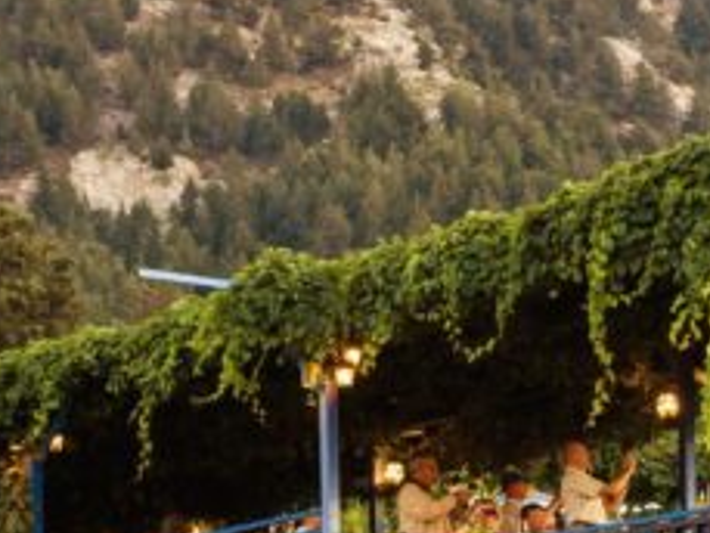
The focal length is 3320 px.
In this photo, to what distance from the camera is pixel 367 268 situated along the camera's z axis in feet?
66.5

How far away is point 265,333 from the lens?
20.8 metres

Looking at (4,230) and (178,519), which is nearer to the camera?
(178,519)

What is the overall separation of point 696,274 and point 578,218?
4.48ft

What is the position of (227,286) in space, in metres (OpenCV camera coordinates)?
(-0.81, 0.13, 21.31)

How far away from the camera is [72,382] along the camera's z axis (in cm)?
2367

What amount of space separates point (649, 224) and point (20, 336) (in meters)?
46.4

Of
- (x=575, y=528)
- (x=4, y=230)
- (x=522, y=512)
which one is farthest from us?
(x=4, y=230)

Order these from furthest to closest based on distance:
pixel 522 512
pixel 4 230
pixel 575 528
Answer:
pixel 4 230 > pixel 522 512 > pixel 575 528

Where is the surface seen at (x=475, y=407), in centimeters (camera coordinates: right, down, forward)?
(93, 108, 2550)

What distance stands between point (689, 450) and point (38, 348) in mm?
4737

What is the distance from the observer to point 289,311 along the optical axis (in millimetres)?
20621

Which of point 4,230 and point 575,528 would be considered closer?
point 575,528

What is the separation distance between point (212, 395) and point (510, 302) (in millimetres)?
4216

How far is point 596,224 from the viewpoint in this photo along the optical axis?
720 inches

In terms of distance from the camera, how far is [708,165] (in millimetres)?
17642

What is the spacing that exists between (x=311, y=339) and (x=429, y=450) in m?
6.64

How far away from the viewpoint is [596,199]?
18.4 meters

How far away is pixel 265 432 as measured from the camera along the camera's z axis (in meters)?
27.4

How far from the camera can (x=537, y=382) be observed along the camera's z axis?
24702mm

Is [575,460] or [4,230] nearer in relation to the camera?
[575,460]

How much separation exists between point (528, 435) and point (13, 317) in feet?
124

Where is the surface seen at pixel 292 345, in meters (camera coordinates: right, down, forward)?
(-0.39, 0.49, 20.81)
